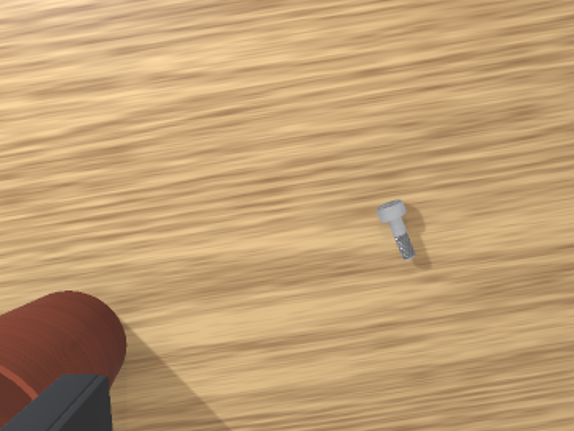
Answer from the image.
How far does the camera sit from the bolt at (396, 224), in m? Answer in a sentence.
The bolt at (396, 224) is at a depth of 0.371 m.
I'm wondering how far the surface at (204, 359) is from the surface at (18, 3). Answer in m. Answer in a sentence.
distance from the surface at (18, 3) to the surface at (204, 359) is roughly 0.215 m
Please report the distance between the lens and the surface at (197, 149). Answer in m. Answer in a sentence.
The surface at (197, 149) sits 0.388 m from the camera.
